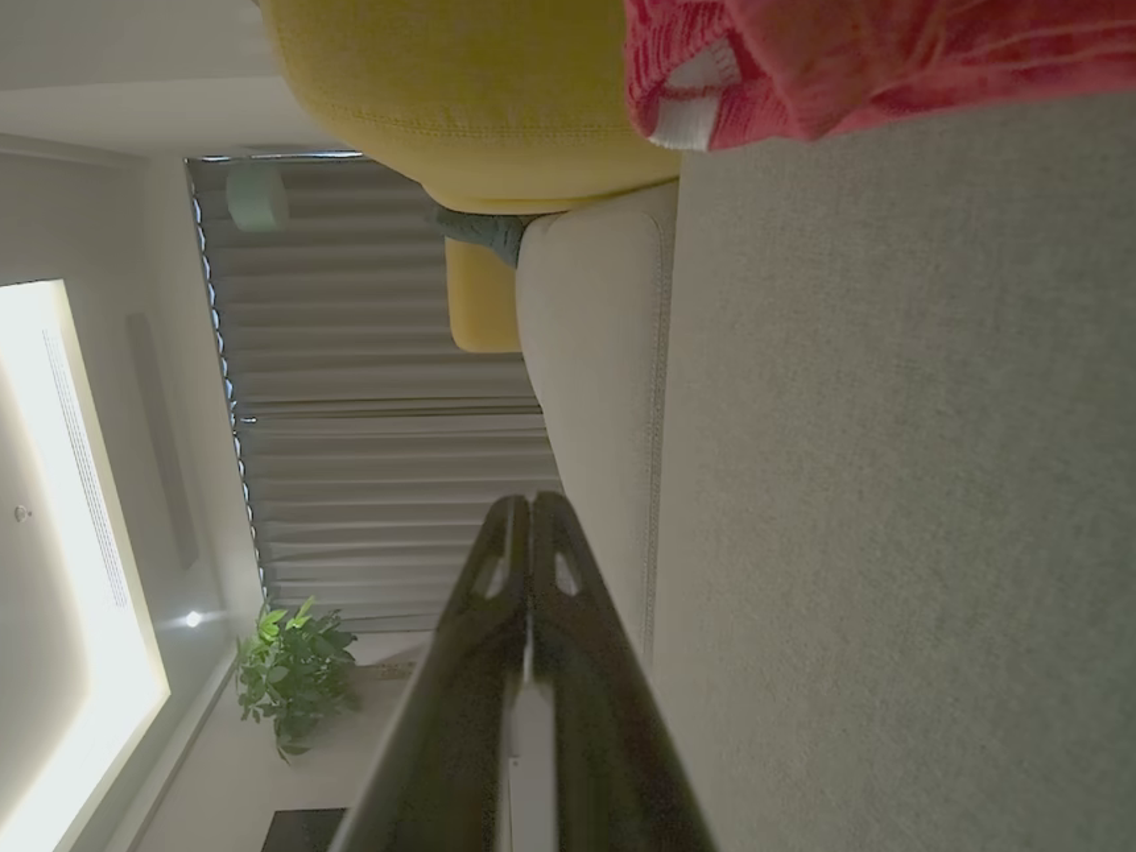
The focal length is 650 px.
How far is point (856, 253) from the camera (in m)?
0.192
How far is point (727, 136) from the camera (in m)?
0.170
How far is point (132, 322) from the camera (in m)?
3.451
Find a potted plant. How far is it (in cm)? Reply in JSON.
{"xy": [292, 658], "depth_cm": 356.6}
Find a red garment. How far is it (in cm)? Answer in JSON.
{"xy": [808, 36], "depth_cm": 9.3}
